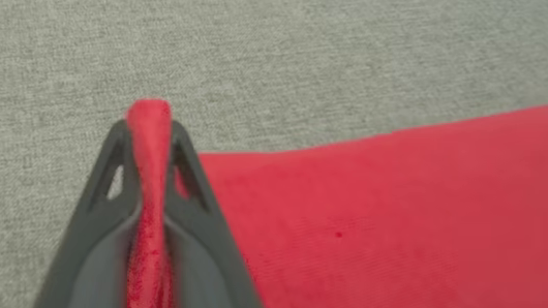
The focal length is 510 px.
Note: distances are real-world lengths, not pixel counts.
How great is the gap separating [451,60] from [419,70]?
1.5 cm

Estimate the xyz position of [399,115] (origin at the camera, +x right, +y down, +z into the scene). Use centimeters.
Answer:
(3.9, -1.3, 17.9)

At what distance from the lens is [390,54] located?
197 millimetres

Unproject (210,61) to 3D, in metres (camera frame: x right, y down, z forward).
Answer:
(-0.021, -0.032, 0.174)

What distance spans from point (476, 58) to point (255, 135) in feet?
0.313

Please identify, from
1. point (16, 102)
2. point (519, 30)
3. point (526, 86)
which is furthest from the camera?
point (519, 30)

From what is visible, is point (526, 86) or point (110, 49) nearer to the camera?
point (110, 49)

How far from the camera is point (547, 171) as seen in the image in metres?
0.171

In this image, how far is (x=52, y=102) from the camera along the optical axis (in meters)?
0.146

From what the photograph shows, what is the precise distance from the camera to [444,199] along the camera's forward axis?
0.153m

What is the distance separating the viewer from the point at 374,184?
15.0 cm

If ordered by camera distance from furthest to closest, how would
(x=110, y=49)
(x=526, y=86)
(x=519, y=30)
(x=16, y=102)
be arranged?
(x=519, y=30), (x=526, y=86), (x=110, y=49), (x=16, y=102)

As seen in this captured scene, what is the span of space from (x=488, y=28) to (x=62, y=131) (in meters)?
0.169

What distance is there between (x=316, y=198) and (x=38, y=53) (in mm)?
101

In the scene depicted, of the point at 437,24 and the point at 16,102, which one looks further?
the point at 437,24

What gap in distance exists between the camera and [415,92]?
18.7 centimetres

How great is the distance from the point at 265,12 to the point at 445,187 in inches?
3.49

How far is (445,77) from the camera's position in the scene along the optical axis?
0.196 m

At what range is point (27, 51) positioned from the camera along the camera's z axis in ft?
0.514

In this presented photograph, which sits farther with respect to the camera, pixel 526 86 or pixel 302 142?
pixel 526 86

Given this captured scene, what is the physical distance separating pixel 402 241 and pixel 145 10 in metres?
0.116

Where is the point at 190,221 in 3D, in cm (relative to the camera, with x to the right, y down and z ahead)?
(-1.2, 1.0, 7.7)

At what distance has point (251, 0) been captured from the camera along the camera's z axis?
20.0 centimetres
